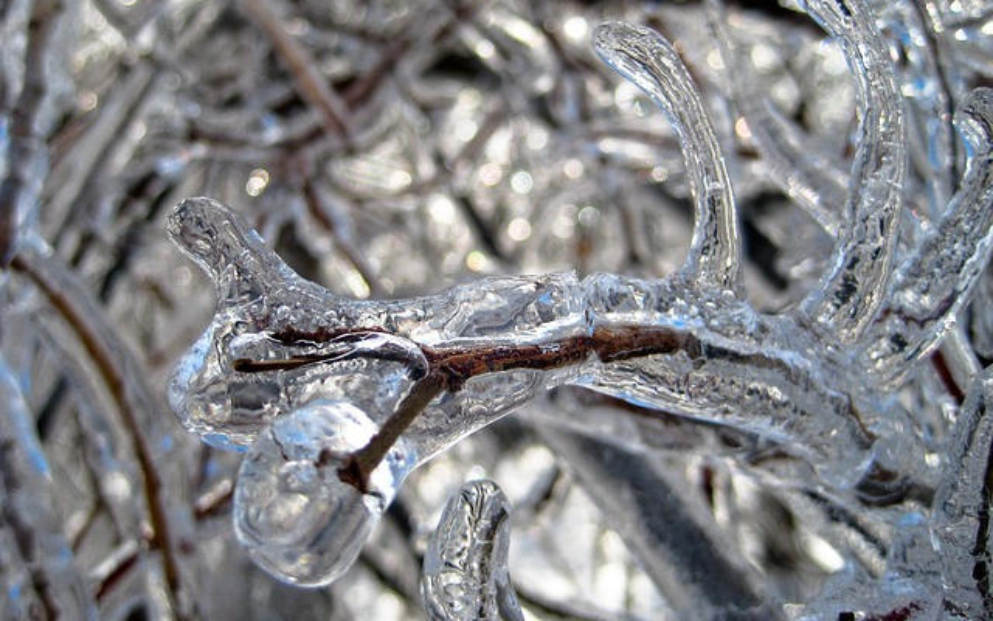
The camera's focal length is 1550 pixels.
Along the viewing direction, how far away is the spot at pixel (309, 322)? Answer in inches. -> About 7.2 inches.
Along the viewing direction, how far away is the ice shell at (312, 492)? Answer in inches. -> About 6.5 inches.
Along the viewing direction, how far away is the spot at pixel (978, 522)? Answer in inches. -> About 8.1 inches.
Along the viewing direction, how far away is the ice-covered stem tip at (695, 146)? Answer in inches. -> About 8.2 inches.
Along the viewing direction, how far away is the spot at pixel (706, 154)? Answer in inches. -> About 8.2 inches.
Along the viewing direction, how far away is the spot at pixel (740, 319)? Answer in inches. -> About 8.0 inches.
